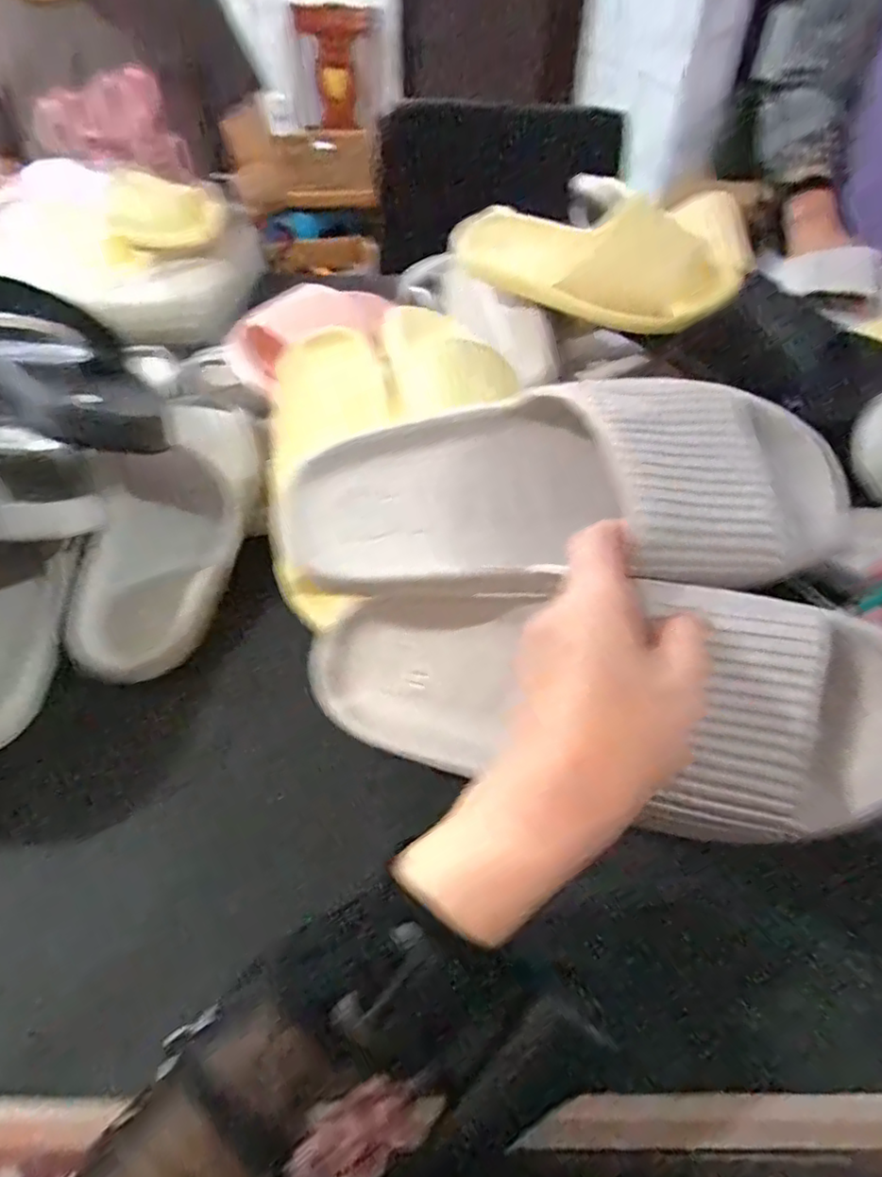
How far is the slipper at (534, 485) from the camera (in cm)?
31.0
